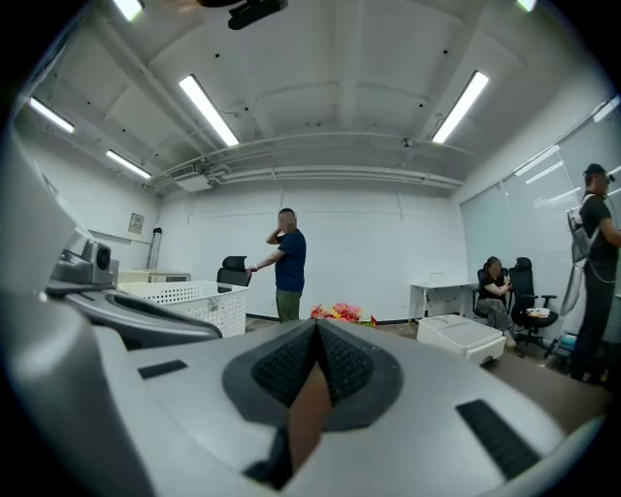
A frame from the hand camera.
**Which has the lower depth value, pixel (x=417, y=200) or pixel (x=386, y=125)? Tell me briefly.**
Of pixel (x=417, y=200) and pixel (x=386, y=125), the one in front from the camera's view is pixel (x=386, y=125).

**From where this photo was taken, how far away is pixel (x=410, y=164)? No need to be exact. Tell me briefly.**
From the lens, pixel (x=410, y=164) is about 9 ft away.

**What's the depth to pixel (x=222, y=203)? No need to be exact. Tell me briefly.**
The distance from the camera to pixel (x=222, y=203) is 10 ft.

